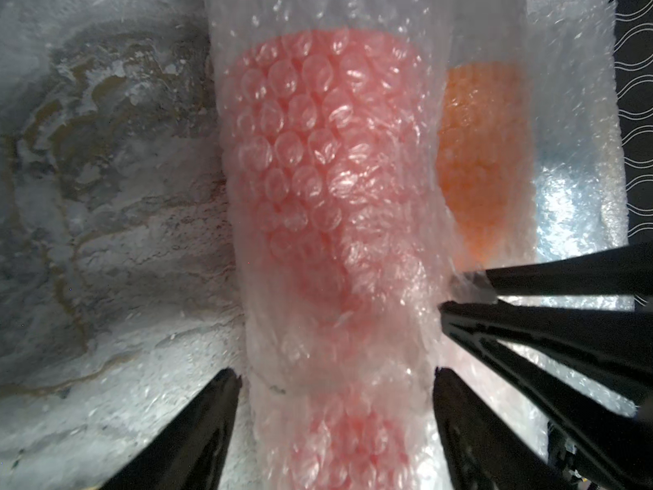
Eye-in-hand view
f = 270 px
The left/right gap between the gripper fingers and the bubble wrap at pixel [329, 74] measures 0.3 cm to the left.
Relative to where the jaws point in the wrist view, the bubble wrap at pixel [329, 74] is 9.1 cm up.
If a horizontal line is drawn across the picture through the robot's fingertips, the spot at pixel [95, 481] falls below it.
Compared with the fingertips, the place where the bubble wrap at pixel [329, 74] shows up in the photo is higher.
